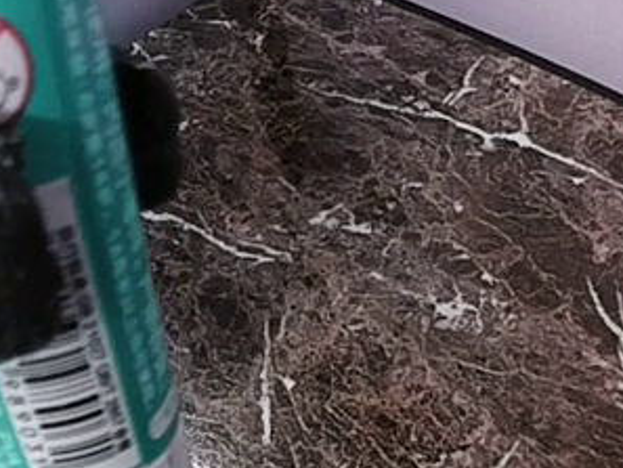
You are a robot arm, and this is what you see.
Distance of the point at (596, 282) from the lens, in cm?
45.4
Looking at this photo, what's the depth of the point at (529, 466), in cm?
38.4
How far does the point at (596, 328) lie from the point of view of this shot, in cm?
43.3
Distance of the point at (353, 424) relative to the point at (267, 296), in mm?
106
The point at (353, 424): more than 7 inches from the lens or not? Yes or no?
yes
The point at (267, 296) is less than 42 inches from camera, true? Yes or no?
yes
